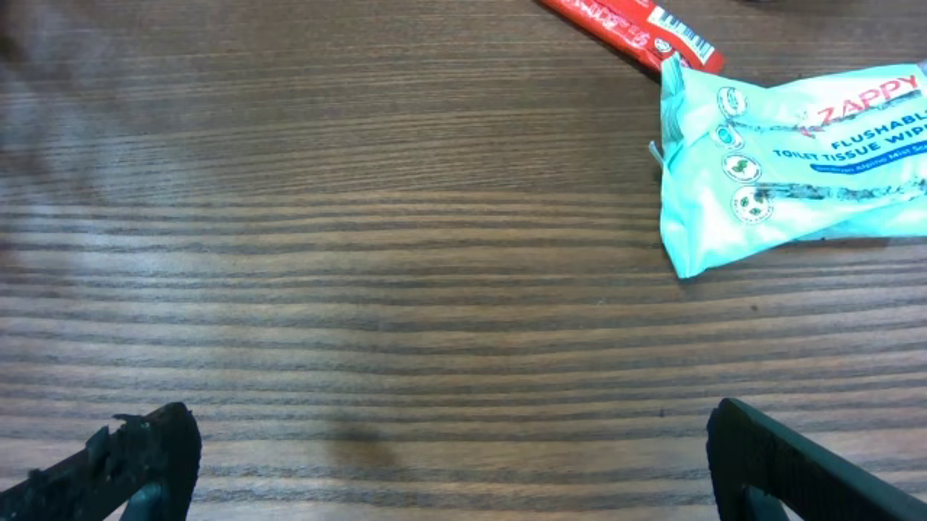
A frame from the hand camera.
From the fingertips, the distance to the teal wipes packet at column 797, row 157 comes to 0.17m.
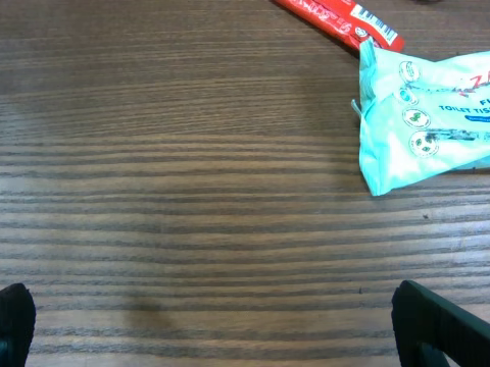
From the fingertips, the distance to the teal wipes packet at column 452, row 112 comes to 0.16m.
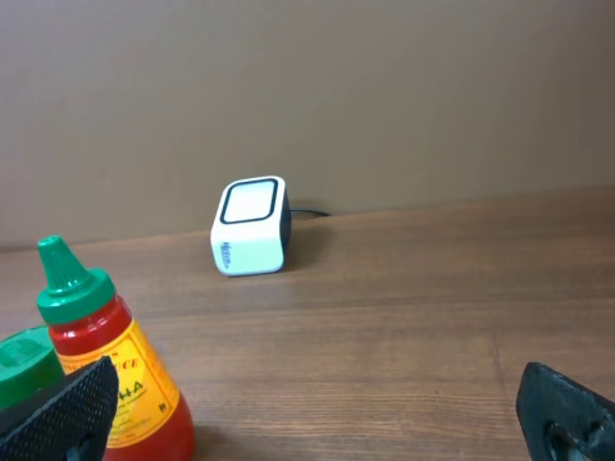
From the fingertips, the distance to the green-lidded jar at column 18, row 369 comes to 0.30m.
